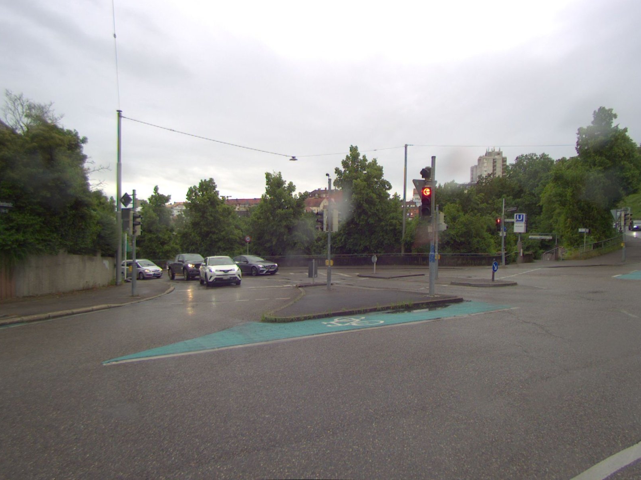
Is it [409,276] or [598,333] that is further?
[409,276]

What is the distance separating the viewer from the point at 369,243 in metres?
34.2

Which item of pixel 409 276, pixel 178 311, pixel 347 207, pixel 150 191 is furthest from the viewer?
pixel 150 191

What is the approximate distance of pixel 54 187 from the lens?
13388mm

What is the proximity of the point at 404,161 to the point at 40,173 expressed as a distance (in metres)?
25.5

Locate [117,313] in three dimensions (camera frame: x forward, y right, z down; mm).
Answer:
(9808, -5146, 1779)

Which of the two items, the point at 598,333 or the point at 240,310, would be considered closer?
the point at 598,333

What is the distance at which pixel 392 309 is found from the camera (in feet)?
32.3

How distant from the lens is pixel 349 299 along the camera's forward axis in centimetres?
1052

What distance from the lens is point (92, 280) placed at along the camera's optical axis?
17.7 meters

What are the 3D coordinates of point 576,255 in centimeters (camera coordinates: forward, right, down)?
(2892, 1837, 107)

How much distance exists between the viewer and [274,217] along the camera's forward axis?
42177mm

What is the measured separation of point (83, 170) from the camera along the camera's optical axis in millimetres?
15290

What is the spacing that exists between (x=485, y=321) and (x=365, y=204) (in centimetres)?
2536

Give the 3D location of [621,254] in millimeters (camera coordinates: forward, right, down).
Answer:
(27744, 20673, 933)

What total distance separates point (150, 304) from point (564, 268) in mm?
20423

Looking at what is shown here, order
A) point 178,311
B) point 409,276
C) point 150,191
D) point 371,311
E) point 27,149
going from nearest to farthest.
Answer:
point 371,311
point 178,311
point 27,149
point 409,276
point 150,191

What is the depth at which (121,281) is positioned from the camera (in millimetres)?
20987

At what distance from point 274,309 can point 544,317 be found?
582cm

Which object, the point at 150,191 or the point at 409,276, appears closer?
the point at 409,276

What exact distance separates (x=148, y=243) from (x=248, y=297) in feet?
130

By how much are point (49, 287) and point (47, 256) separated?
119 centimetres

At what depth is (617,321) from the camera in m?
7.87
